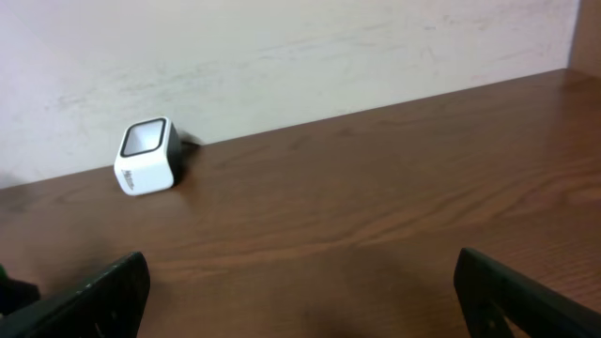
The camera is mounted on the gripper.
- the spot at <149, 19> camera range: 50.5cm
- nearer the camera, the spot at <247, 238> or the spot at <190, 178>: the spot at <247, 238>
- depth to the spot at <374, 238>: 32.5cm
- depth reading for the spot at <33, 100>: 55.7cm
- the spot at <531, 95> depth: 53.1cm
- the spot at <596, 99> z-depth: 47.8cm
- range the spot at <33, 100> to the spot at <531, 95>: 90.1cm
